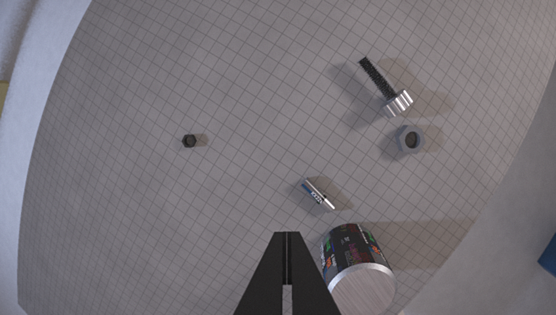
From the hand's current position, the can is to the right.
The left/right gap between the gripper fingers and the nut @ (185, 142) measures 0.127 metres left.
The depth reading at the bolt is 0.291 metres.
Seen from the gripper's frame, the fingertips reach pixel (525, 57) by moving 0.365 metres right, 0.131 metres up and 0.206 metres forward.
